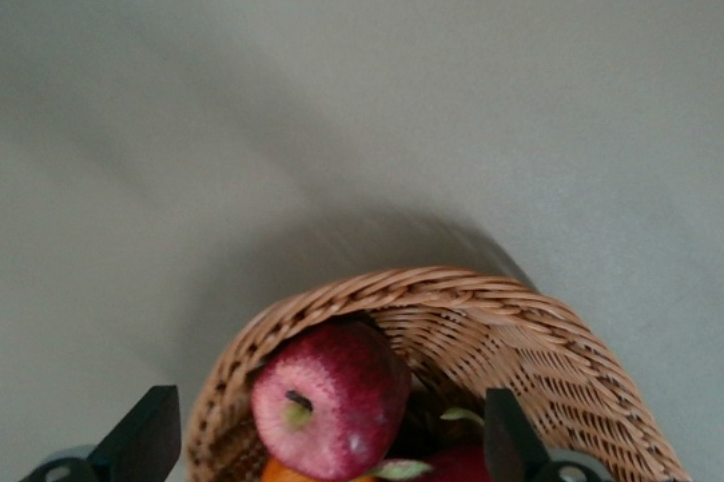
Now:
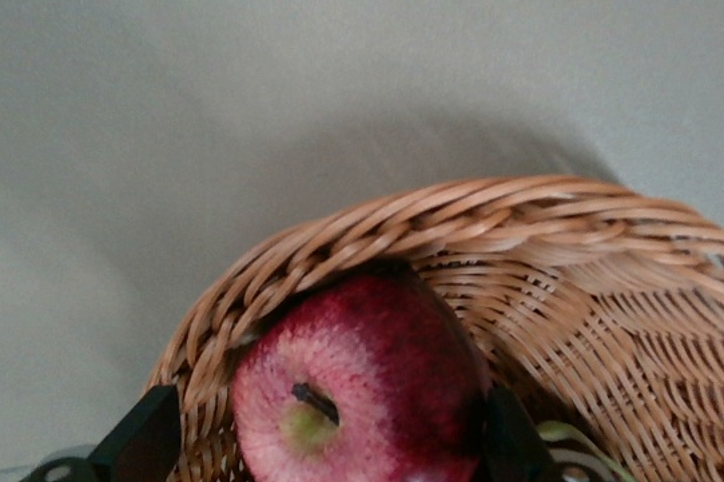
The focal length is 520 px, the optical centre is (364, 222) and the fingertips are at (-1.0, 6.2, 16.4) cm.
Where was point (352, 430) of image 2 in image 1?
[318, 414]
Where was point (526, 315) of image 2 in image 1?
[442, 339]
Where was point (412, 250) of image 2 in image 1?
[354, 310]
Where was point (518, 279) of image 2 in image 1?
[435, 315]
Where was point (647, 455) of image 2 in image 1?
[536, 429]
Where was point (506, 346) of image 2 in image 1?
[431, 359]
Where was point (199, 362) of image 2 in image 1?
[230, 380]
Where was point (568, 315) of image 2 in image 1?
[471, 338]
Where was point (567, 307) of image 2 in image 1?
[469, 332]
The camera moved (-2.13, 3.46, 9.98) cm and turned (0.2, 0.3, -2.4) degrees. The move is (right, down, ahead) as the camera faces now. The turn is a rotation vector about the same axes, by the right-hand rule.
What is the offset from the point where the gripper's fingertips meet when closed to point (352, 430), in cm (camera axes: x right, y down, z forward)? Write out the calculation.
Match in image 1: (318, 414)
Lens distortion: small
With the camera's turn undone = (318, 414) rotated by (-0.2, -0.3, 2.4) degrees = (307, 414)
Shift in x = 307 − 352 = -45 px
Pixels from centre = 307 − 364 = -57 px
Depth = (focal length × move right − pixels from centre × move ahead) / shift = (520 × (-2.13) − (-57) × 9.98) / (-45) = (-1107.6 − (-568.86)) / (-45) = -538.74 / (-45) = 12.0 cm
Right of the camera = (x − centre x) × depth / focal length = (352 − 364) × 12.0 / 520 = -0.3 cm
Down from the camera = (y − centre y) × depth / focal length = (430 − 222) × 12.0 / 520 = 4.8 cm
Offset = (right, down, depth) − fingertips = (-0.3, 4.8, 12.0) − (-1.0, 6.2, 16.4) = (0.7, -1.4, -4.4) cm
Between the fingers? maybe
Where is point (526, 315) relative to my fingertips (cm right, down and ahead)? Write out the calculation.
Match in image 1: (442, 339)
Lens distortion: small
With the camera's turn undone = (442, 339) rotated by (-0.2, -0.3, 2.4) degrees = (434, 344)
Shift in x = 434 − 526 = -92 px
Pixels from centre = 434 − 364 = 70 px
Depth = (focal length × move right − pixels from centre × move ahead) / shift = (520 × (-2.13) − 70 × 9.98) / (-92) = (-1107.6 − 698.6) / (-92) = -1806.2 / (-92) = 19.6 cm
Right of the camera = (x − centre x) × depth / focal length = (526 − 364) × 19.6 / 520 = 6.1 cm
Down from the camera = (y − centre y) × depth / focal length = (315 − 222) × 19.6 / 520 = 3.5 cm
Offset = (right, down, depth) − fingertips = (6.1, 3.5, 19.6) − (-1.0, 6.2, 16.4) = (7.1, -2.7, 3.2) cm
Between the fingers? no
